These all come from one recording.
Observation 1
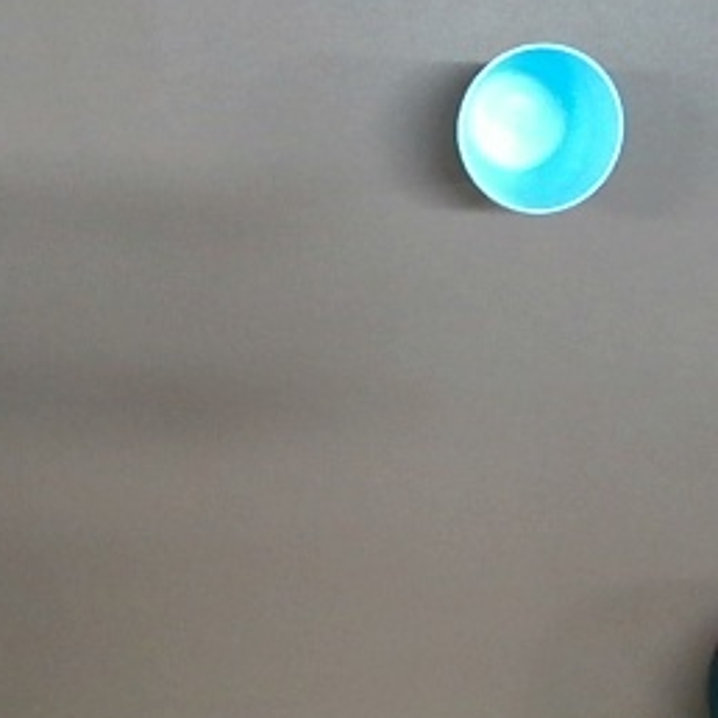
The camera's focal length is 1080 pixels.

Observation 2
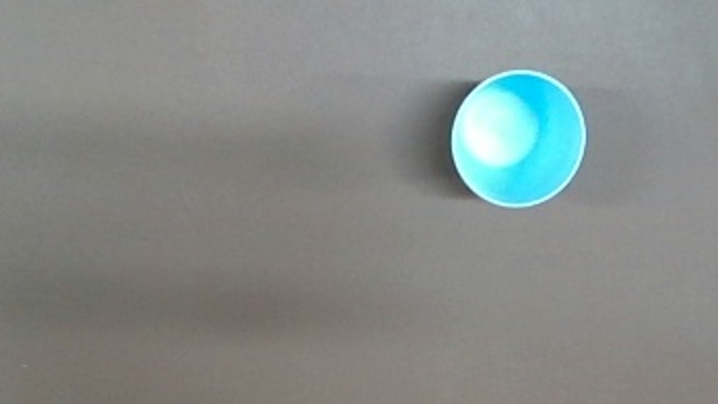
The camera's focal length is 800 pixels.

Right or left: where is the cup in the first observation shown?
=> right
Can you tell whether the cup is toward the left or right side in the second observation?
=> right
